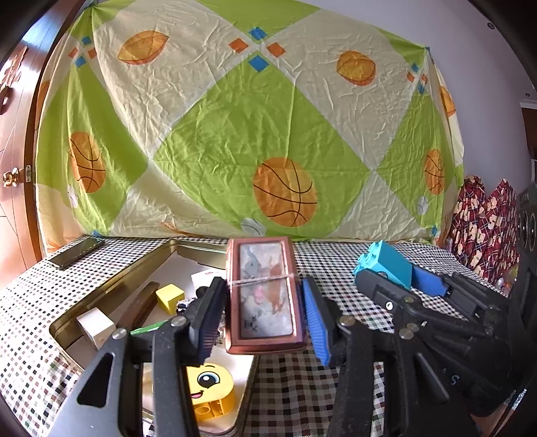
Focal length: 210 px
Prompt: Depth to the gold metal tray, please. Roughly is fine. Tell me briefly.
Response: The depth is 20 cm.

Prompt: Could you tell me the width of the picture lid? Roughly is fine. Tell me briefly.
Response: Best guess: 4 cm.

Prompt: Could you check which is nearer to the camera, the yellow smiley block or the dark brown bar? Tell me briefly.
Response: Going with the yellow smiley block.

